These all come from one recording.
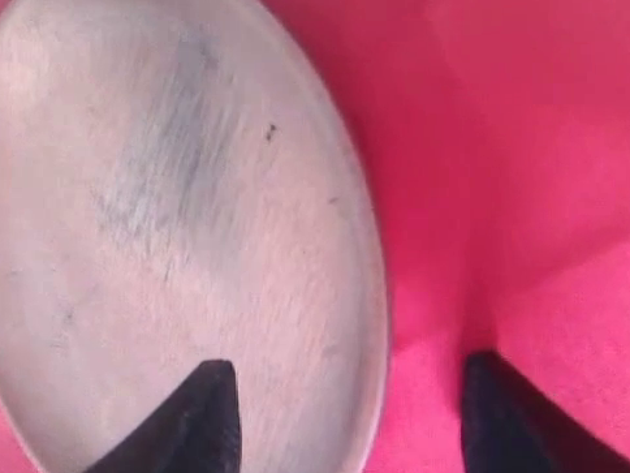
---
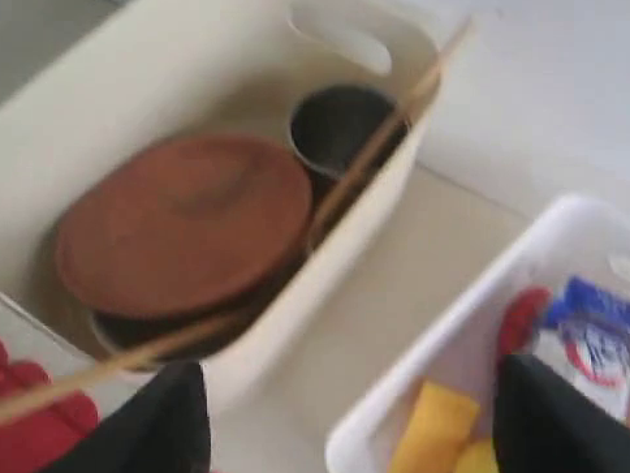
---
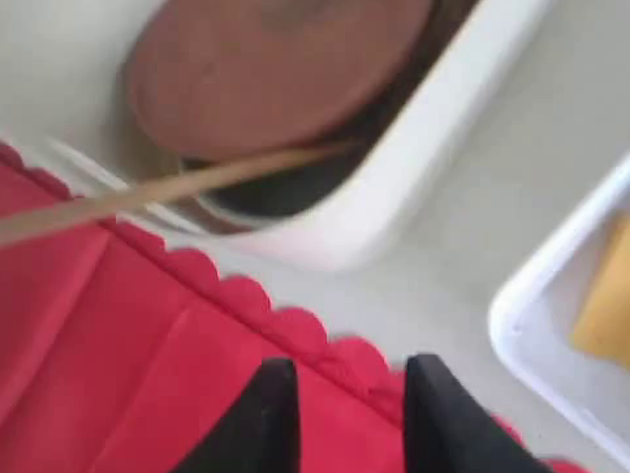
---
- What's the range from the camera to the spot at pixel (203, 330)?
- Approximately 32.8 cm.
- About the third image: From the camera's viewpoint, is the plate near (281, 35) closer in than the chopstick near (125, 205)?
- no
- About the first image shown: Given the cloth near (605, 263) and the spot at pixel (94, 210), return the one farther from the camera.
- The spot at pixel (94, 210) is further away.
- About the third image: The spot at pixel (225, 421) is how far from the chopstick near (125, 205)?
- My estimate is 11.5 cm.
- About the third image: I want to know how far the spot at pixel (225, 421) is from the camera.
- 9.4 cm from the camera.
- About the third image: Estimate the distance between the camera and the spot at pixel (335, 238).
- I'd estimate 22.8 cm.
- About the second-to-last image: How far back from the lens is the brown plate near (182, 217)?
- Roughly 38.2 cm.
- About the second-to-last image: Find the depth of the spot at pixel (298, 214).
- Estimated at 35.8 cm.
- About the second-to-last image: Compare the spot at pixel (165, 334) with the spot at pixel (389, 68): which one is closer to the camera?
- The spot at pixel (165, 334) is closest.
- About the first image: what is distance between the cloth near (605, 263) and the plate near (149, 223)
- Looks like 10.6 cm.
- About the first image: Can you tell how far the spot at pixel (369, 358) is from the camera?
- It's roughly 12.0 cm from the lens.
